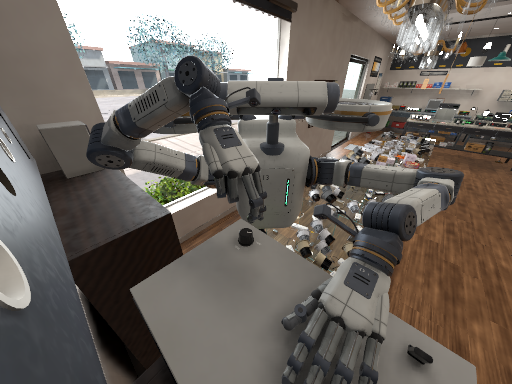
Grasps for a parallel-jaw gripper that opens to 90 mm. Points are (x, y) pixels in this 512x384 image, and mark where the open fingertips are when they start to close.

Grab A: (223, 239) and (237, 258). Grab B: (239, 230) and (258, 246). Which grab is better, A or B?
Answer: B

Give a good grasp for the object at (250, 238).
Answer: [[228, 241], [263, 239]]

